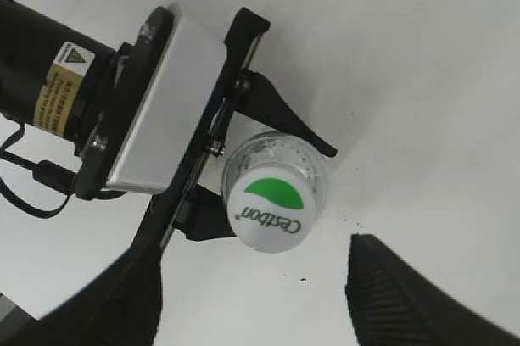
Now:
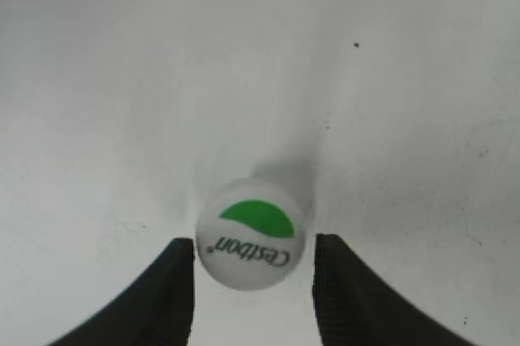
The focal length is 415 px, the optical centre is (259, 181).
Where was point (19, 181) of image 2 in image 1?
[411, 238]
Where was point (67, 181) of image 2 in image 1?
[431, 246]
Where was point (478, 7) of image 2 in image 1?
out of view
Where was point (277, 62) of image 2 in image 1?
out of view
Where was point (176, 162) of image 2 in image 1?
[480, 257]
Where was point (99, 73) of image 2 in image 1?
[468, 212]
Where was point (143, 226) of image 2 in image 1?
[452, 276]
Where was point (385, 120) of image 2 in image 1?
out of view
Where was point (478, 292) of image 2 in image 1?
out of view
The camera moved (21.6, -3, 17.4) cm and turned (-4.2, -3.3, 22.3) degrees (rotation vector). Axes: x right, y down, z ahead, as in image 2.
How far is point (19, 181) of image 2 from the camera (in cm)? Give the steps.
In image 1: (411, 238)
Lens distortion: small
Without the rotation = (411, 238) rotated by (4.2, 3.3, -22.3) degrees = (443, 141)
Shift in x = 443 - 19 = 424 px
Pixels from centre = 443 - 259 = 184 px
Depth = (focal length × move right - pixels from centre × move ahead) / shift = (415 × 21.6 - 184 × 17.4) / 424 = (8964 - 3201.6) / 424 = 5762.4 / 424 = 13.6 cm
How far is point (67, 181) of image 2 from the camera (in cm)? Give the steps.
In image 1: (431, 246)
Lens distortion: small
Without the rotation = (431, 246) rotated by (4.2, 3.3, -22.3) degrees = (465, 141)
Shift in x = 465 - 67 = 398 px
Pixels from centre = 465 - 259 = 206 px
Depth = (focal length × move right - pixels from centre × move ahead) / shift = (415 × 21.6 - 206 × 17.4) / 398 = (8964 - 3584.4) / 398 = 5379.6 / 398 = 13.5 cm
